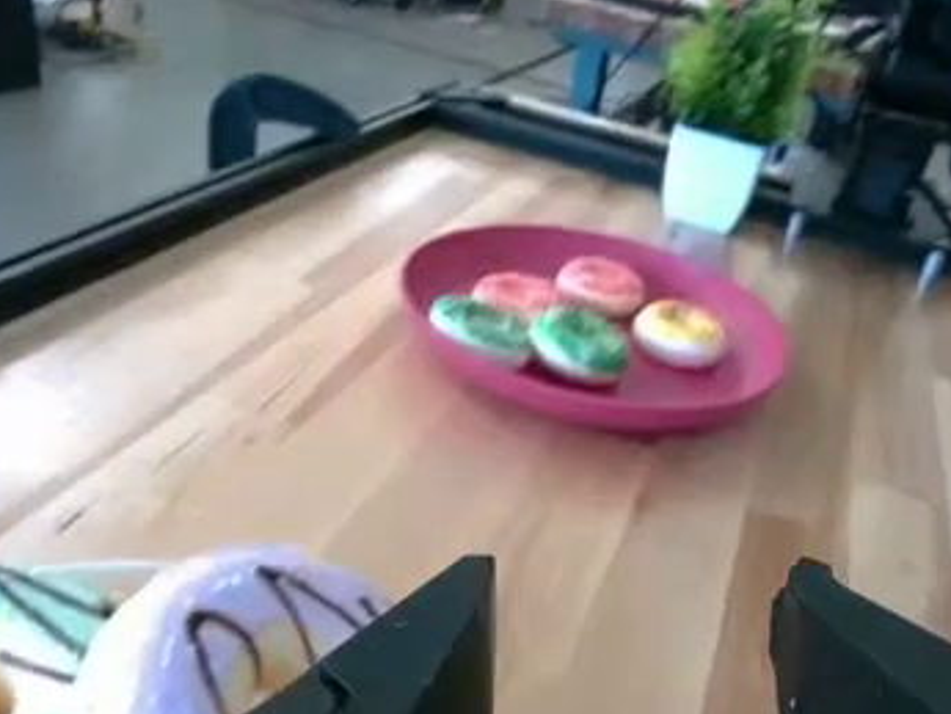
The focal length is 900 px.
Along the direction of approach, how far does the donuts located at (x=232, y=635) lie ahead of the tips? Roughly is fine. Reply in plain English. Moving straight along its axis, the tool tip reaches the level of the donuts located at (x=232, y=635) after 3 centimeters.
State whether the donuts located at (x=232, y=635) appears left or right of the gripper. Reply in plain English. Relative to my fingers, the donuts located at (x=232, y=635) are on my left.
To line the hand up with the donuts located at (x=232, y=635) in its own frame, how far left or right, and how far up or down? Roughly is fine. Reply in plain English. The in-plane displacement from the gripper axis to the donuts located at (x=232, y=635) amounts to 7 centimeters left and 2 centimeters down.
